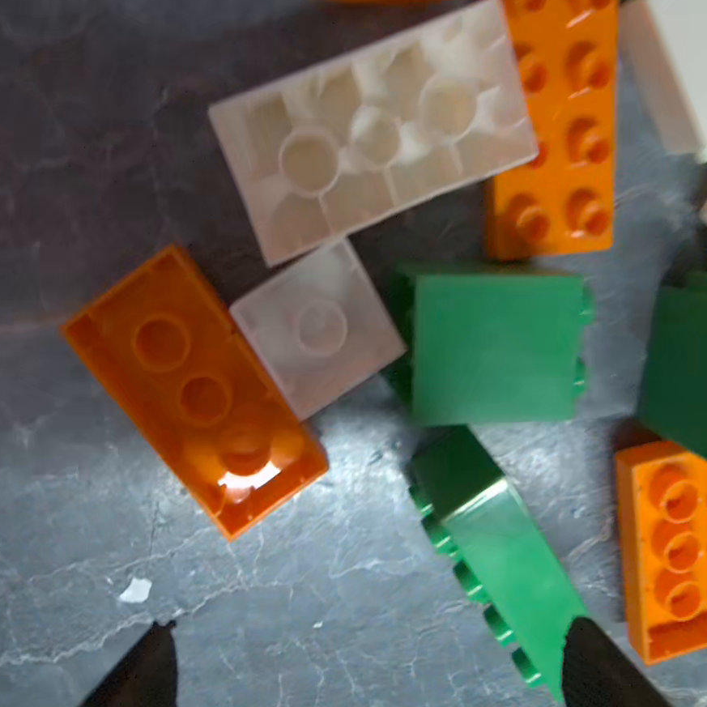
Question: Width of the orange brick at pixel (158, 342) please. (in m)
Answer: 0.03 m

Question: How long is the orange brick at pixel (158, 342), as best you can tell in m?
Answer: 0.06 m

